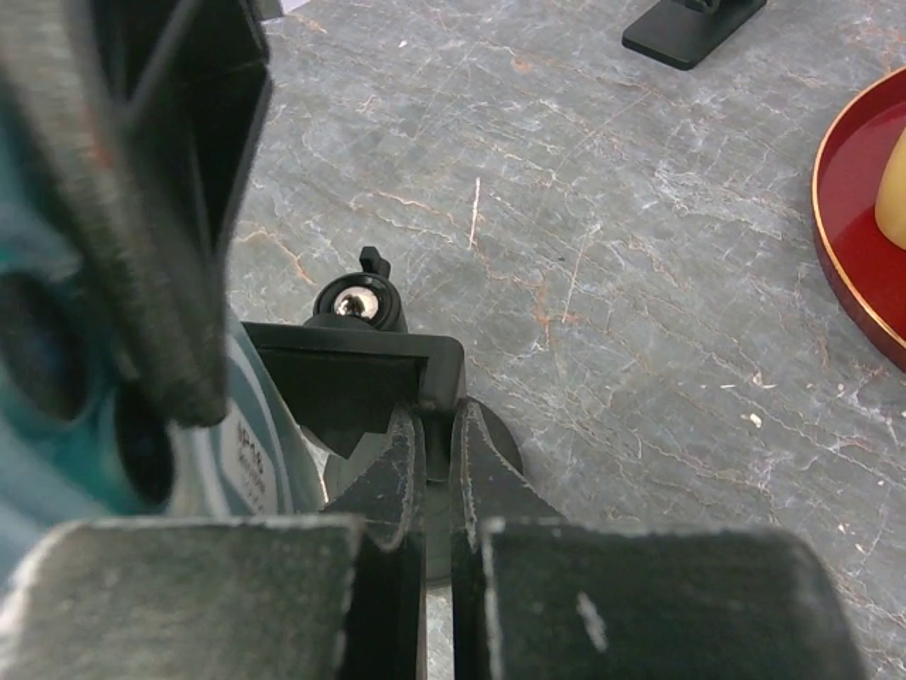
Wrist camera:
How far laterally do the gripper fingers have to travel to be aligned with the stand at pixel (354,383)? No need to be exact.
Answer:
Left: 0.02 m
